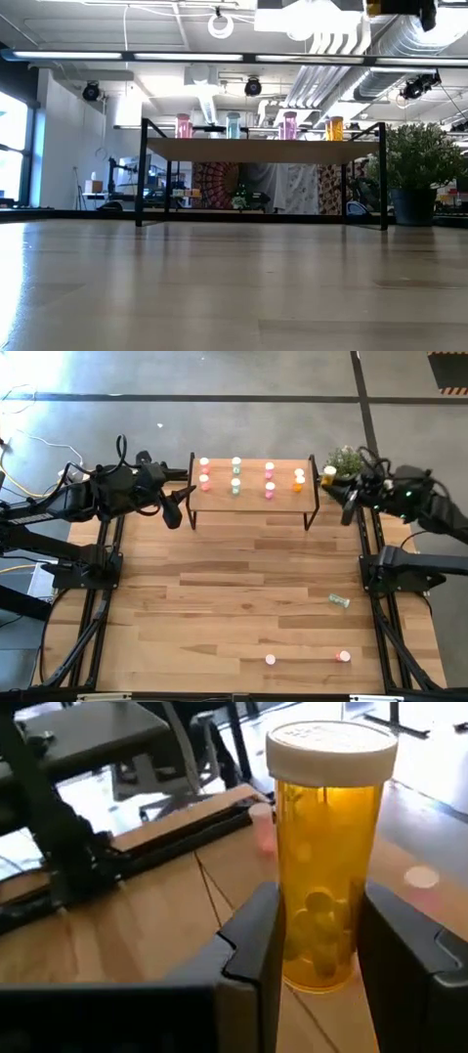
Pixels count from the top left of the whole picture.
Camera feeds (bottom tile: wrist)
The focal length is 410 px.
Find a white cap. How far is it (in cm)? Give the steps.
Location: (331, 756)
Endpoints: (267, 753), (395, 753)
Size in pixels = 395 − 267 = 128 px
Real size ≈ 2.5 cm
Distance from the camera = focal length × real size / size in pixels = 410 × 2.5 / 128 = 8.0 cm
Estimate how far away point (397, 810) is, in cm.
239.5
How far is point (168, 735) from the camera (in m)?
1.084
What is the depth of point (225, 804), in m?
0.946
